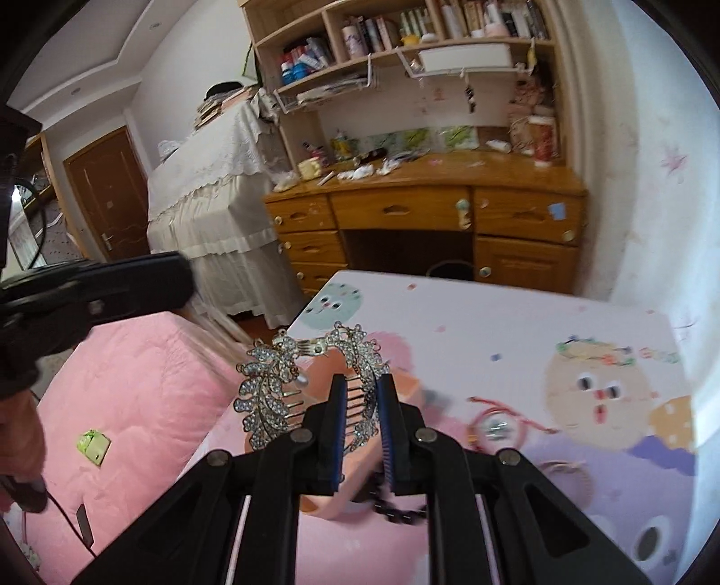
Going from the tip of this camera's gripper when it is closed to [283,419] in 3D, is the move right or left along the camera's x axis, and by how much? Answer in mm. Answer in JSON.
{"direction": "left", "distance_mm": 41}

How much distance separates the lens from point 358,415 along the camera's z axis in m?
0.125

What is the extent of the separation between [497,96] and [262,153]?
1083 millimetres

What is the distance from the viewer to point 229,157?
3.383 feet

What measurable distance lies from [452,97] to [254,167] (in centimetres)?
95.1

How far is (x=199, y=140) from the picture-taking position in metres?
1.146

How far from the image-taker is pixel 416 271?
1359 millimetres

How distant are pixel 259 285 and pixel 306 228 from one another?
42.5 cm

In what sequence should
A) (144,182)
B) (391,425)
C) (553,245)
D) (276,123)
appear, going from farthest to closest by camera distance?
(144,182), (276,123), (553,245), (391,425)

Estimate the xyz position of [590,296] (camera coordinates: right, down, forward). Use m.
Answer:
(0.608, -0.035, 0.543)

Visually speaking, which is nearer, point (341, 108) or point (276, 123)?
point (276, 123)

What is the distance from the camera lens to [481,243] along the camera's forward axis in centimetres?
77.6

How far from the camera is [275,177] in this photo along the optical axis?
3.455 feet

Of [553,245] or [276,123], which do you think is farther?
[276,123]

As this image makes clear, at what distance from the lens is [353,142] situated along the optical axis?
1241 mm

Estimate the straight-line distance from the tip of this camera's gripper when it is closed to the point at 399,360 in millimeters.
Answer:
237

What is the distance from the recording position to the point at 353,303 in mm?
474

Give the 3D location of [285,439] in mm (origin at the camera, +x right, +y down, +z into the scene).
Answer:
(-23, 40, 76)

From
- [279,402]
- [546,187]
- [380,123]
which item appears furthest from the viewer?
[380,123]

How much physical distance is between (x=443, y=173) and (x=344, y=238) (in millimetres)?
460

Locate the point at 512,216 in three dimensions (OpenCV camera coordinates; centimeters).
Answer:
(43.0, -26.6, 66.5)

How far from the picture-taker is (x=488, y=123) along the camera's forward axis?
89.0 cm

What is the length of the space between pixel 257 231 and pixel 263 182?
239 millimetres

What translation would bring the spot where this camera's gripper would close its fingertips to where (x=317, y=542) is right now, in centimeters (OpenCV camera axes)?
(-4.4, 19.6, 7.1)

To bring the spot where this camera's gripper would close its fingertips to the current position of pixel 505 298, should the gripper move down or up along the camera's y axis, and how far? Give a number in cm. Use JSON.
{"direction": "up", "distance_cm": 5.5}

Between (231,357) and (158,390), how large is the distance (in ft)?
0.893

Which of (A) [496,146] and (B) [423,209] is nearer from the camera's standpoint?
(B) [423,209]
